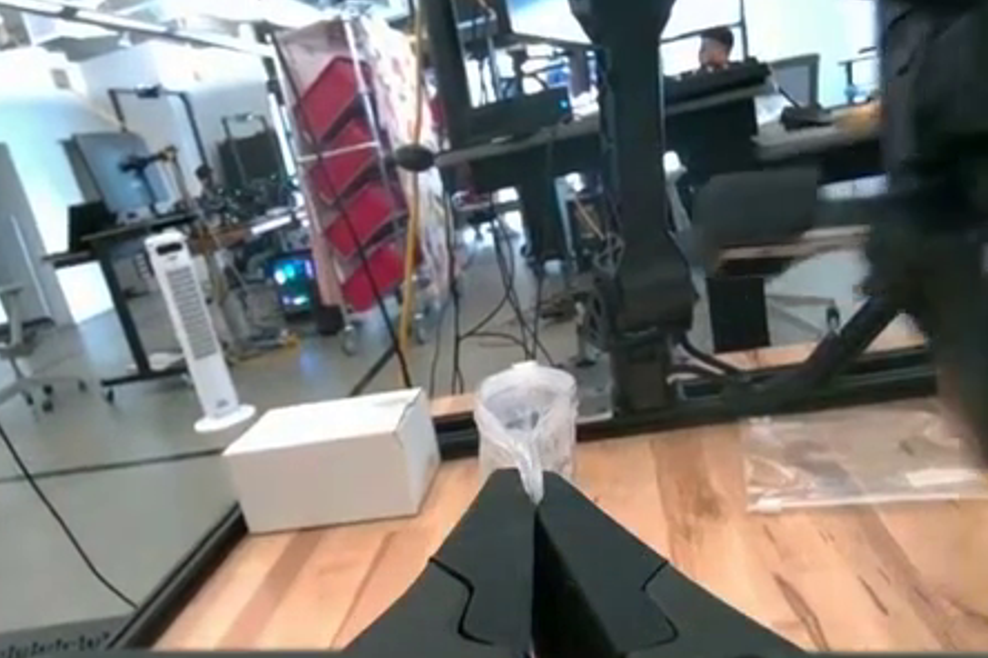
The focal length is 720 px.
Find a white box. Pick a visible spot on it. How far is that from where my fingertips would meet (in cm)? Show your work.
Where the fingertips would meet: pixel (533, 508), depth ≈ 11.0 cm
White box: pixel (334, 461), depth ≈ 59.4 cm
Forward = object depth − fingertip depth = 59.4 − 11.0 = 48.4 cm
Right of the fingertips ≈ -11.8 cm
Down from the fingertips ≈ 4.6 cm
Distance = √(forward² + right² + down²) = √(48.4² + (-11.8)² + 4.6²) = 50.0 cm
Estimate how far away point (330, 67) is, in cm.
345.3
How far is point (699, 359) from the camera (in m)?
0.677
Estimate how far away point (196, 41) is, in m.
4.656
